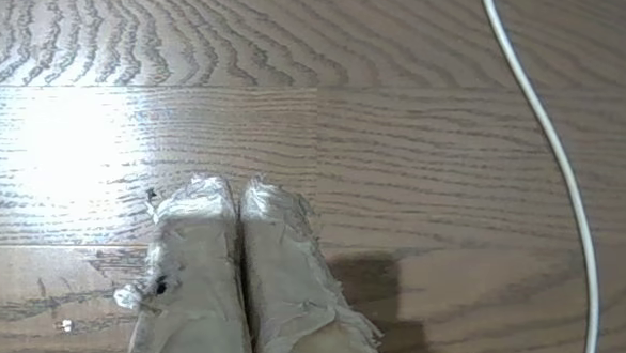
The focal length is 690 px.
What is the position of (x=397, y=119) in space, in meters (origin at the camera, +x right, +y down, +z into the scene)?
(0.065, -0.045, 0.594)

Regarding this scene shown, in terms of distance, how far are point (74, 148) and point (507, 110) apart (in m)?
0.35

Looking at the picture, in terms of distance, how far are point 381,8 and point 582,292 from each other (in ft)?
0.94

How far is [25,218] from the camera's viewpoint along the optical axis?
1.767 ft

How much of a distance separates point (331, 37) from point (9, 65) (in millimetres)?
265

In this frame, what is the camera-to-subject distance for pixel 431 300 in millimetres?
592

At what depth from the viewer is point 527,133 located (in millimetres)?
608

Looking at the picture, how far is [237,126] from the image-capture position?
573 mm

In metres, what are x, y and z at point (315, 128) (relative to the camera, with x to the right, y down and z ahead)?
(-0.001, -0.038, 0.583)

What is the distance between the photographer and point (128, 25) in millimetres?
561

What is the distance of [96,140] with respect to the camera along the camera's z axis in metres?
0.55

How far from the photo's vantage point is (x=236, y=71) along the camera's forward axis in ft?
1.89

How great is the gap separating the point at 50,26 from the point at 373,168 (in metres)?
0.29

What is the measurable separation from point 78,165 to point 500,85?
35.0cm

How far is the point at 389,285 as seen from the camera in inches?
23.11

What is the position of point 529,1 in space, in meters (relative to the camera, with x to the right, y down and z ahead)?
(0.168, -0.138, 0.613)

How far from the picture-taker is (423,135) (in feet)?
1.96

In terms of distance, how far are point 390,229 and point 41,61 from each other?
1.046 ft
